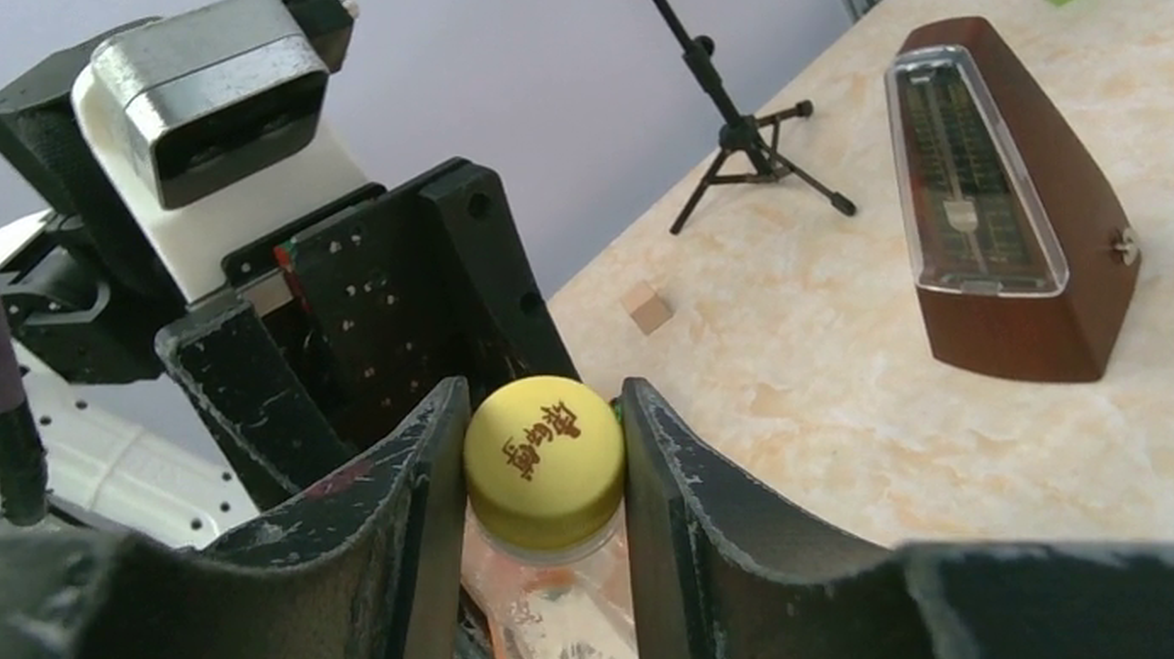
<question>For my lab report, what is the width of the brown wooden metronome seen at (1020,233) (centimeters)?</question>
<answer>10.8 centimeters</answer>
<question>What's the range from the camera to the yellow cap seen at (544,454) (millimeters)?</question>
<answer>126 millimeters</answer>
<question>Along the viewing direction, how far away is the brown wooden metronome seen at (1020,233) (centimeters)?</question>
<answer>36.8 centimeters</answer>
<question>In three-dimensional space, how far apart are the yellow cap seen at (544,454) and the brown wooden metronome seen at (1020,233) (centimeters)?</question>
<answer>34.0 centimeters</answer>
